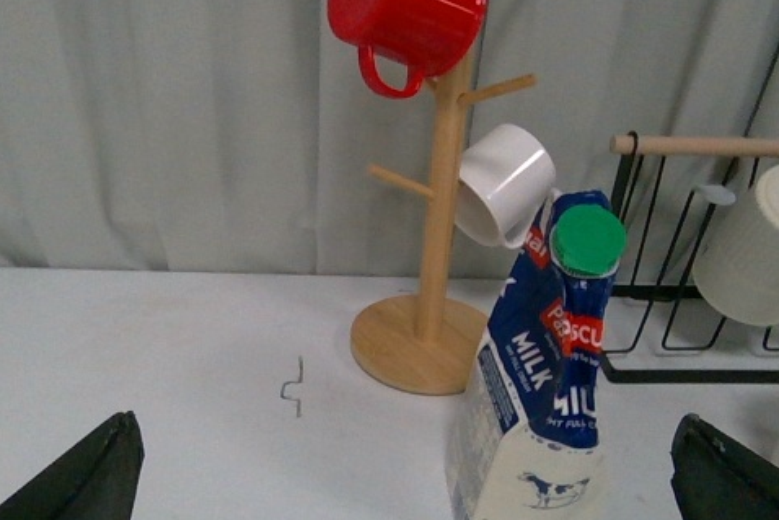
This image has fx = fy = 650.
| the round green cap span across | 3.0 centimeters |
